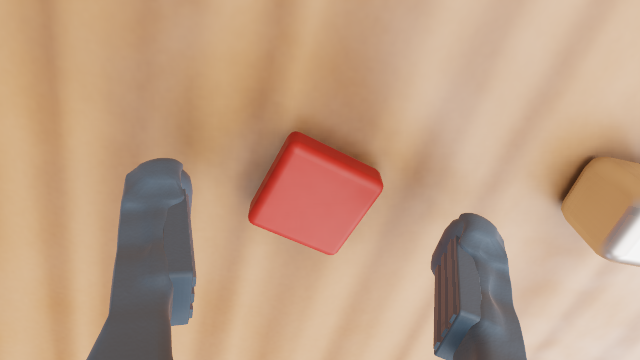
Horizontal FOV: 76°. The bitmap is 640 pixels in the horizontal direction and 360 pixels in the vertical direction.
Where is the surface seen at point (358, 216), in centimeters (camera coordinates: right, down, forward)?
(1.2, 1.2, 13.4)

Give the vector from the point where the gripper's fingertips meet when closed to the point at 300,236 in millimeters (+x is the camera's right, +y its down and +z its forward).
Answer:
(-6, 8, 14)

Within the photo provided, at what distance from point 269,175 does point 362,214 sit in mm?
32

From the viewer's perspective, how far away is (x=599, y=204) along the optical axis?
12.7 centimetres

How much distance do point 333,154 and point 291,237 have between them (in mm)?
32

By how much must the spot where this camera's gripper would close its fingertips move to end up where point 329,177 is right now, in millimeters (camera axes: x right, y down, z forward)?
(3, -11, 3)

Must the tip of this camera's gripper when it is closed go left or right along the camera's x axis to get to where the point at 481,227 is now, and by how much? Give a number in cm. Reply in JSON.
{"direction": "right", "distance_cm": 4.5}

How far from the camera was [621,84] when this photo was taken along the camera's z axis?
0.126 m

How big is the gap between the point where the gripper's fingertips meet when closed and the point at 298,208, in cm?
1.1

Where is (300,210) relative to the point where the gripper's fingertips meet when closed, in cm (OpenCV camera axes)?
(-0.6, -0.1, 0.9)

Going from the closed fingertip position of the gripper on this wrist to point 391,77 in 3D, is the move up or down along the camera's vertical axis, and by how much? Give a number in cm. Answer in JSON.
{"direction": "up", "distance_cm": 4.1}

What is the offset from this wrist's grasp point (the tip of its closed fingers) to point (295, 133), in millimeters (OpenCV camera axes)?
(-7, -25, 4)

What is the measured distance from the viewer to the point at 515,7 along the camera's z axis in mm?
113

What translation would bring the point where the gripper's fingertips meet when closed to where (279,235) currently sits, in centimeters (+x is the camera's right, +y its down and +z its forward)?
(-1.3, 0.8, 1.6)

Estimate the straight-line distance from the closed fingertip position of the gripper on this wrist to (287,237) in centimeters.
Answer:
2.0

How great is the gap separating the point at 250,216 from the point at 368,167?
4.1 centimetres

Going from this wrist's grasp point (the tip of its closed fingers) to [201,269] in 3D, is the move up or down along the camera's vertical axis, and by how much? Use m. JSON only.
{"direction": "down", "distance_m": 0.024}

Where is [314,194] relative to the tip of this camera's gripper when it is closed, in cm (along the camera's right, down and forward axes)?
(-0.2, -0.6, 0.6)

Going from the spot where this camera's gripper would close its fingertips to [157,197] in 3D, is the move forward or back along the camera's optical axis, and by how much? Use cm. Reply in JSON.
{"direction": "back", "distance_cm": 2.5}

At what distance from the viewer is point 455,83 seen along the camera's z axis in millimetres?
124
